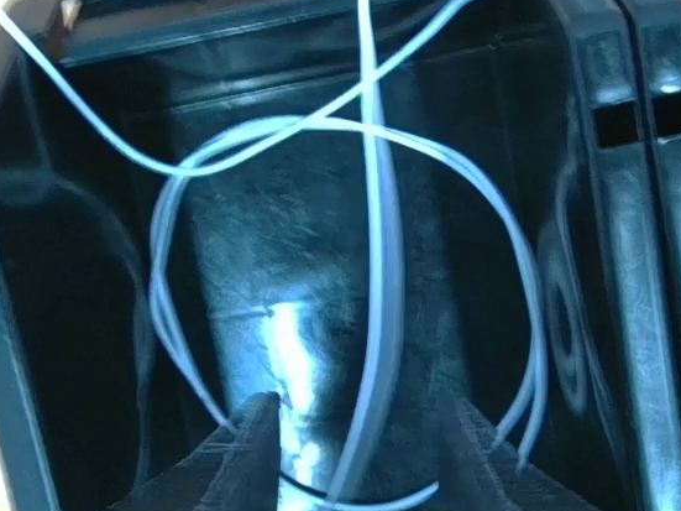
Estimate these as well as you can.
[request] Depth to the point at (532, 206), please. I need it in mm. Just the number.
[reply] 197
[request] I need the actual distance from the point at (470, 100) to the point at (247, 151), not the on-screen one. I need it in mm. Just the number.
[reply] 59
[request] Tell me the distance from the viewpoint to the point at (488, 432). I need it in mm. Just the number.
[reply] 120
